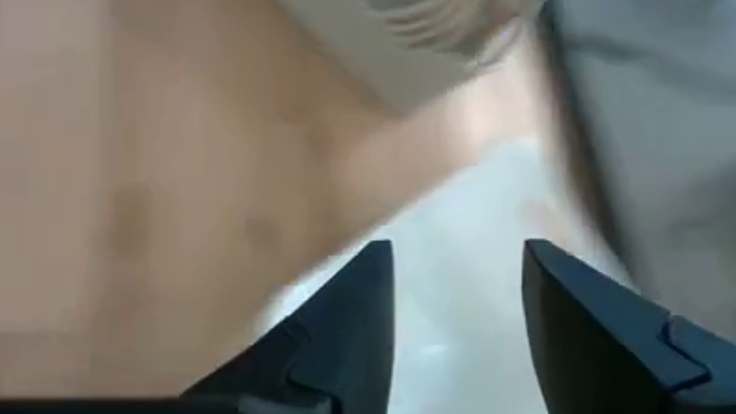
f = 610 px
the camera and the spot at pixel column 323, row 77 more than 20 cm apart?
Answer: yep
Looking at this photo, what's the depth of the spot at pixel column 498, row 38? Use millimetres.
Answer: 357 mm or so.
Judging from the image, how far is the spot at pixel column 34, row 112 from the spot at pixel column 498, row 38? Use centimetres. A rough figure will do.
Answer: Straight line: 25 cm.
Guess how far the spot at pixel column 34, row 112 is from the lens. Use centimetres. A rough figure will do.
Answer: I'd estimate 28 cm.
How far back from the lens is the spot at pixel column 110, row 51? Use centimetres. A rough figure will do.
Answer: Roughly 31 cm from the viewpoint.
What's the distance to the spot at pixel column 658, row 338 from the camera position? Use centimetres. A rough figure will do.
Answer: Estimated at 7 cm.
